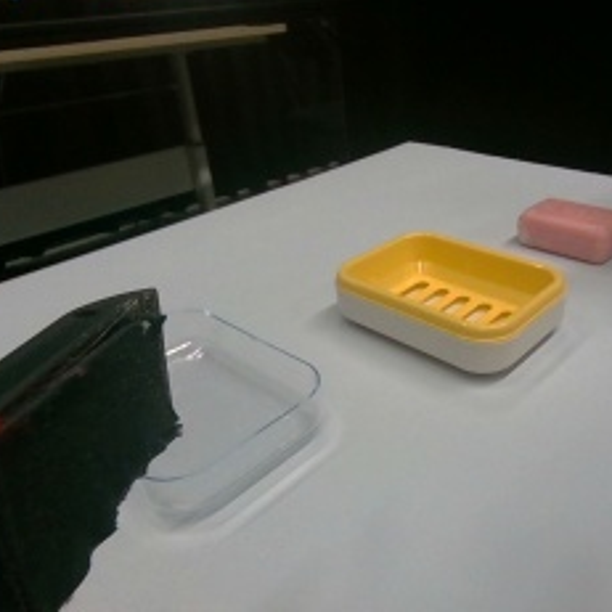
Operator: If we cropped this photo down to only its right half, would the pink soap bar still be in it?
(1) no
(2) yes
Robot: (2) yes
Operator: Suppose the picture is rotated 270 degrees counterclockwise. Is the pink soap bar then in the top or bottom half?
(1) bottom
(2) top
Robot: (1) bottom
